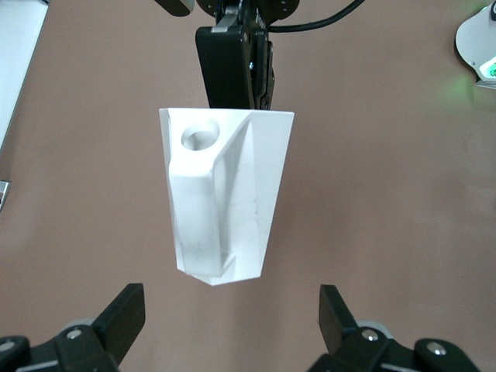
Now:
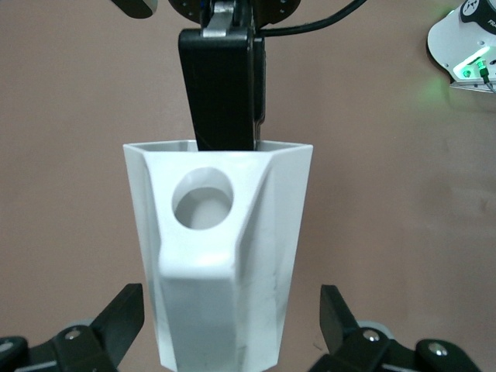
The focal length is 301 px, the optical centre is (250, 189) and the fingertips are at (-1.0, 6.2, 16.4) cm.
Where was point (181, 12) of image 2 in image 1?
[208, 12]
